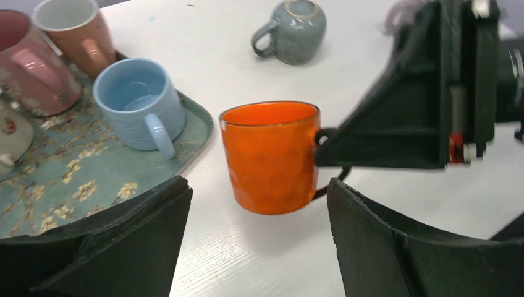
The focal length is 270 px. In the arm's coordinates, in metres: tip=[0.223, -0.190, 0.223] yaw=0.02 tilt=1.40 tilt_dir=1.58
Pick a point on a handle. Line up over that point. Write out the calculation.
Handle: at (155, 126)
Going straight down, the gripper lands at: (255, 248)
Error right in the image ≈ -0.122 m
Error up in the image ≈ 0.121 m
Image right, in the arm's axes = (cos(yaw), sin(yaw)) = (cos(0.02), sin(0.02)) = (1.000, 0.020)
Image up, in the arm's axes = (-sin(yaw), cos(yaw)) = (-0.020, 1.000)
Move = error right × image right + error up × image up = -0.122 × (1.000, 0.020) + 0.121 × (-0.020, 1.000) = (-0.124, 0.119) m
New position = tip + move = (0.223, -0.190) + (-0.124, 0.119) = (0.099, -0.071) m
Length of the move = √((-0.124)² + 0.119²) = 0.172 m
Lined up before moving (within 0.02 m)? 0.172 ≥ 0.02, so no
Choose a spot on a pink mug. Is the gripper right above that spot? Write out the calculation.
Pink mug: at (39, 83)
Going straight down, the gripper lands at: (255, 248)
Error right in the image ≈ -0.285 m
Error up in the image ≈ 0.186 m
Image right, in the arm's axes = (cos(yaw), sin(yaw)) = (cos(0.02), sin(0.02)) = (1.000, 0.020)
Image up, in the arm's axes = (-sin(yaw), cos(yaw)) = (-0.020, 1.000)
Move = error right × image right + error up × image up = -0.285 × (1.000, 0.020) + 0.186 × (-0.020, 1.000) = (-0.289, 0.180) m
New position = tip + move = (0.223, -0.190) + (-0.289, 0.180) = (-0.066, -0.010) m
Length of the move = √((-0.289)² + 0.180²) = 0.340 m
Lined up (within 0.02 m)? 0.340 ≥ 0.02, so no
